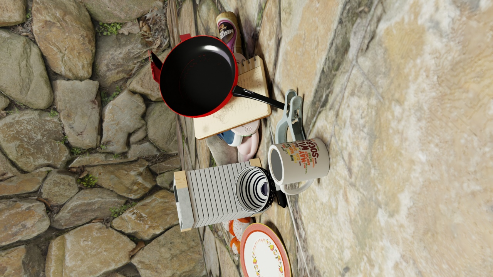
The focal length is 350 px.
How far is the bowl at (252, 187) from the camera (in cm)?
93.4
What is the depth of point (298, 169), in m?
0.622
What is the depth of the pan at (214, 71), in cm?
85.5
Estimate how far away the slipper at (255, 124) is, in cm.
95.9
